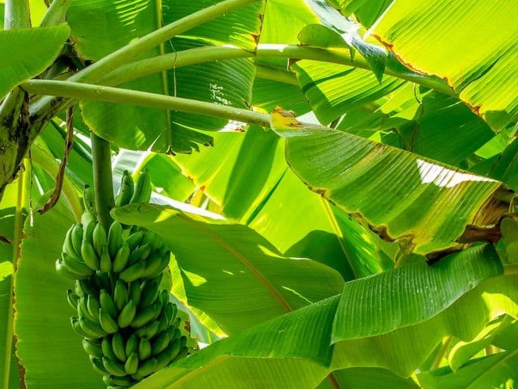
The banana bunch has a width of 1.1ft.
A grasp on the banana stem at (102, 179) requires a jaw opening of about 0.2ft.
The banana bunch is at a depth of 10.7ft.
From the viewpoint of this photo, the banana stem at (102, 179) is 10.7ft away.
